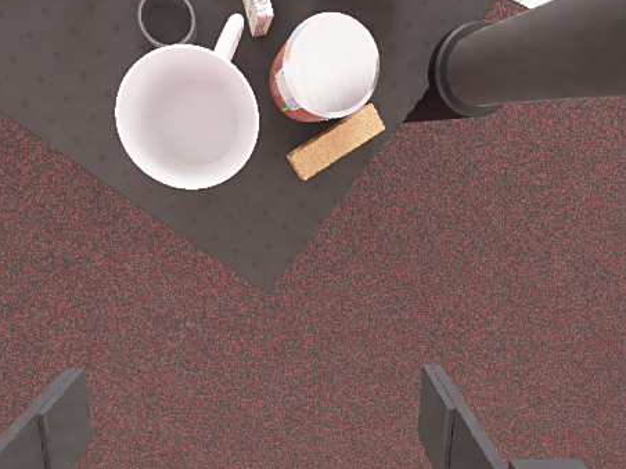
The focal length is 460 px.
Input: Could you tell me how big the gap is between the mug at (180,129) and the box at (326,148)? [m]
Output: 0.045 m.
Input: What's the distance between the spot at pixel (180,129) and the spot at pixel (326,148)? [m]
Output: 0.137 m.
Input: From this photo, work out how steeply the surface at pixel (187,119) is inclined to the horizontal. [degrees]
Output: 0°.
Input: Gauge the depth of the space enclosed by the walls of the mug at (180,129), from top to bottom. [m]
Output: 0.116 m.
